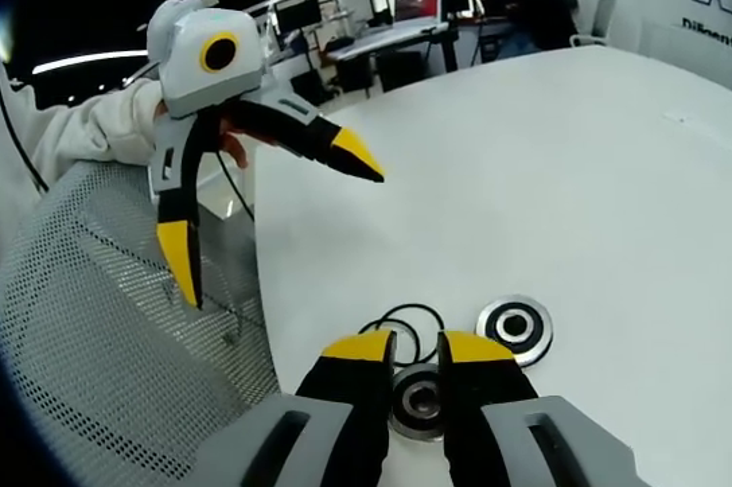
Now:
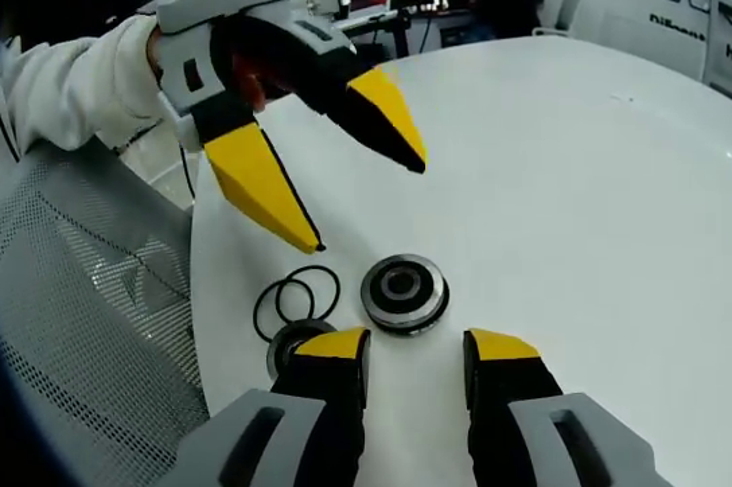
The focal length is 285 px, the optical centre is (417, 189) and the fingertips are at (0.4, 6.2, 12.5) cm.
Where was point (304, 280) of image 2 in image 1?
[404, 320]
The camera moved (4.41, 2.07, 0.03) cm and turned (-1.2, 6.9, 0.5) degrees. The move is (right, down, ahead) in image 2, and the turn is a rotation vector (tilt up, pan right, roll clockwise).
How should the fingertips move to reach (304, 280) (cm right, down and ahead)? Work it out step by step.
Match in image 1: (404, 320)
Lens distortion: too large to triangulate
Depth by eye ≈ 16.6 cm
Right of the camera ≈ -7.2 cm
Down from the camera ≈ 5.8 cm
From the fingertips = (right, down, depth) - fingertips = (-7.2, 5.8, 16.6) - (0.4, 6.2, 12.5) = (-7.6, -0.4, 4.1) cm
If I closed now, would that point be between the fingertips? no
